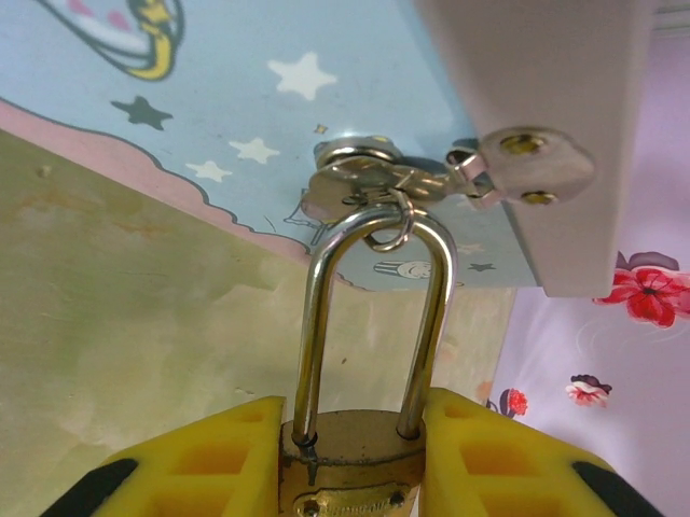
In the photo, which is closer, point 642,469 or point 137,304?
point 137,304

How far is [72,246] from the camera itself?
3.79 inches

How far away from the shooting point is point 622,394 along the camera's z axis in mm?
489

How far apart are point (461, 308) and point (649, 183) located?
37.0 cm

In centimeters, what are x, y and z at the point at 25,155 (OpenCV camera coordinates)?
(-6.5, -2.1, 8.6)

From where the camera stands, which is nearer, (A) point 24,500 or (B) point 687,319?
(A) point 24,500

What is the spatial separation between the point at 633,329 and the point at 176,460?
0.572 m

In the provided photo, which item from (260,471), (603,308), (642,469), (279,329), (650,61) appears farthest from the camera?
(650,61)

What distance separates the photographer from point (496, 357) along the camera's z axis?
485mm

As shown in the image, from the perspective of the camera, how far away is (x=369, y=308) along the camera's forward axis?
0.217 metres

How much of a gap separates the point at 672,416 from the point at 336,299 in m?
0.481

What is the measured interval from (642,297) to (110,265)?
57.8 cm

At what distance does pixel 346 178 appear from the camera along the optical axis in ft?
0.199

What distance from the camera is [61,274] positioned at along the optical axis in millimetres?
95

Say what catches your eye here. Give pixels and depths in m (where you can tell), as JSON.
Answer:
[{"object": "blue tin", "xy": [217, 96]}, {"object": "padlock", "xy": [347, 465], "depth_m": 0.074}]

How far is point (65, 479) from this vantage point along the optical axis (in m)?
0.104

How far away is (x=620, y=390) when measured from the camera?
0.491m

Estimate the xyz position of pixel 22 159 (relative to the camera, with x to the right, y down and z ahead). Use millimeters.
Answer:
(-66, -20, 85)
